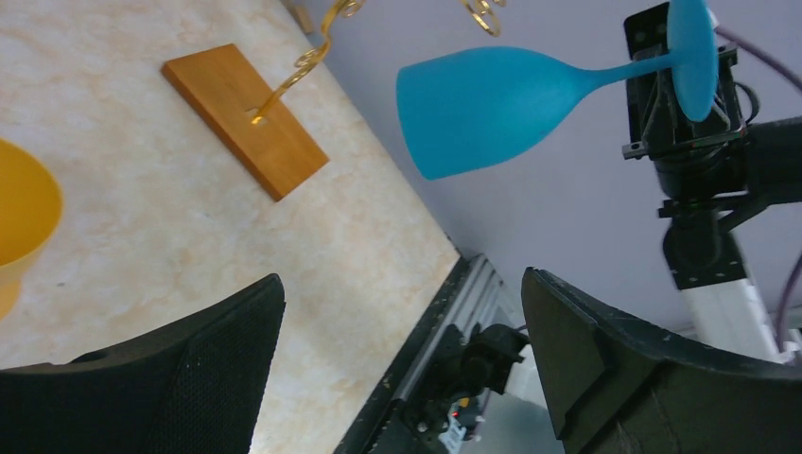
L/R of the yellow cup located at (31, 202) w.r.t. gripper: Left
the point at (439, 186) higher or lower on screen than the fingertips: Higher
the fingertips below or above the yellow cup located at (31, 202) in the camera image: Below
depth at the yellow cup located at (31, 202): 244 mm
